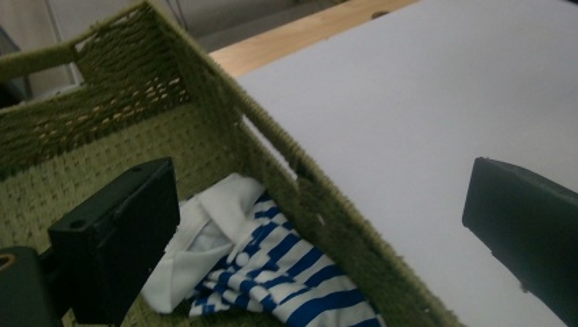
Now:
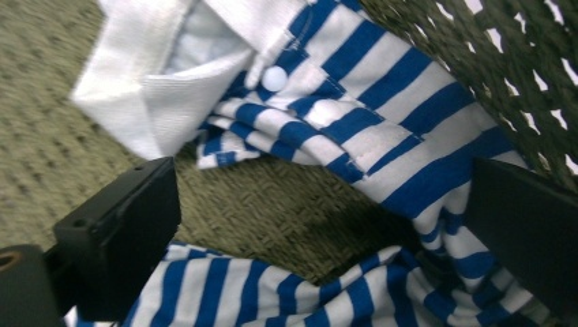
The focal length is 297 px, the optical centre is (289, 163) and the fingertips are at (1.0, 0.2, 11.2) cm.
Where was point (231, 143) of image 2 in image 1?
[213, 299]
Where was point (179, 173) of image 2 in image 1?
[173, 326]
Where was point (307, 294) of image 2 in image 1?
out of view
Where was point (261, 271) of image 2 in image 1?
out of view
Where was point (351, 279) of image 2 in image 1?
out of view
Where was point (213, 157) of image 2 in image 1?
[200, 307]
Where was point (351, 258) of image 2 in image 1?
out of view
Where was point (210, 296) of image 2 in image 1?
out of view
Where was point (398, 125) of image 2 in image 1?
[302, 284]
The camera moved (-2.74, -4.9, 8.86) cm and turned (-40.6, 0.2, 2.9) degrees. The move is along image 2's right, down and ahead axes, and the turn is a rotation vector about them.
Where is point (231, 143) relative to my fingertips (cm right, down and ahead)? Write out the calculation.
In image 1: (213, 299)
Lens distortion: small
With the camera's turn undone = (213, 299) rotated by (40.6, -0.2, -2.9) degrees = (218, 82)
Parallax in y = 82 - 143 = -61 px
Pixels from centre = 82 - 163 = -81 px
Depth = (focal length * move down - pixels from centre * move ahead) / parallax = (297 * (-4.9) - (-81) * 8.86) / (-61) = (-1455.3 - (-717.66)) / (-61) = -737.64 / (-61) = 12.1 cm
Right of the camera = (x - centre x) * depth / focal length = (231 - 289) * 12.1 / 297 = -2.4 cm
Down from the camera = (y - centre y) * depth / focal length = (143 - 163) * 12.1 / 297 = -0.8 cm
Offset = (right, down, depth) - fingertips = (-2.4, -0.8, 12.1) - (1.0, 0.2, 11.2) = (-3.4, -1.0, 0.9) cm
Between the fingers? maybe
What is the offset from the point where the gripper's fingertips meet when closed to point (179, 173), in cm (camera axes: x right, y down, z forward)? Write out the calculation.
In image 1: (173, 326)
Lens distortion: small
With the camera's turn undone = (173, 326) rotated by (40.6, -0.2, -2.9) degrees = (187, 106)
Parallax in y = 106 - 173 = -67 px
Pixels from centre = 106 - 163 = -57 px
Depth = (focal length * move down - pixels from centre * move ahead) / parallax = (297 * (-4.9) - (-57) * 8.86) / (-67) = (-1455.3 - (-505.02)) / (-67) = -950.28 / (-67) = 14.2 cm
Right of the camera = (x - centre x) * depth / focal length = (179 - 289) * 14.2 / 297 = -5.3 cm
Down from the camera = (y - centre y) * depth / focal length = (173 - 163) * 14.2 / 297 = 0.5 cm
Offset = (right, down, depth) - fingertips = (-5.3, 0.5, 14.2) - (1.0, 0.2, 11.2) = (-6.3, 0.3, 3.0) cm
Between the fingers? no
